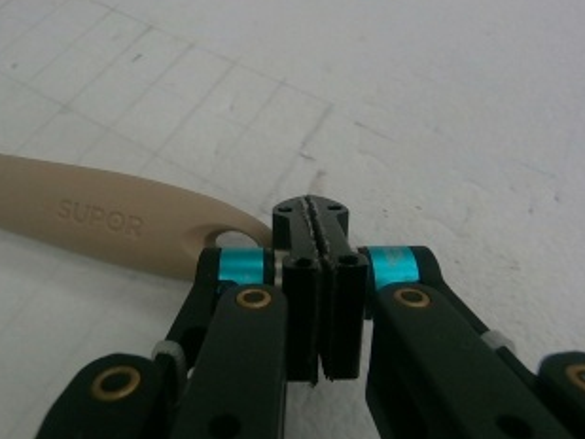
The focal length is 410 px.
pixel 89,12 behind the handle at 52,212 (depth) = 5.4 cm
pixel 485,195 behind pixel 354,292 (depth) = 5.5 cm
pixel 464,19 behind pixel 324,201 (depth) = 7.1 cm
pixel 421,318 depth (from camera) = 6.5 cm
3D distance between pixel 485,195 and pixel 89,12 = 16.2 cm
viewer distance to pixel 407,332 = 6.3 cm
